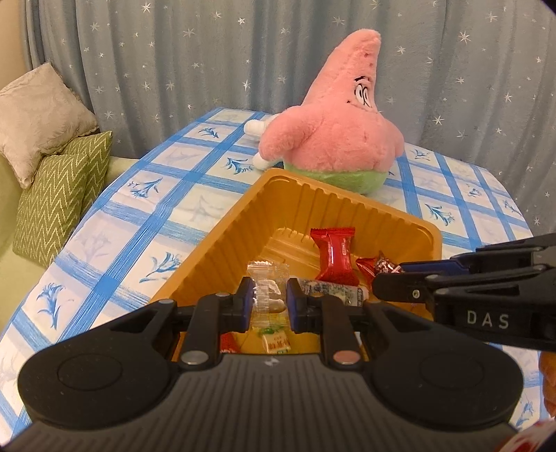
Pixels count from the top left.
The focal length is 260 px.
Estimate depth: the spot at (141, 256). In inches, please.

Estimated at 11.1in.

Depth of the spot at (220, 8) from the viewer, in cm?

It's 48.3cm away.

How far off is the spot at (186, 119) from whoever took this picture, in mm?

I'd say 746mm.

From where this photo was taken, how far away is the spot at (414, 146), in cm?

That's 54.7cm.

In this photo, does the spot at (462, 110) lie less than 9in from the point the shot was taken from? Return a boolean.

false

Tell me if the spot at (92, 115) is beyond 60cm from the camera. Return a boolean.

true

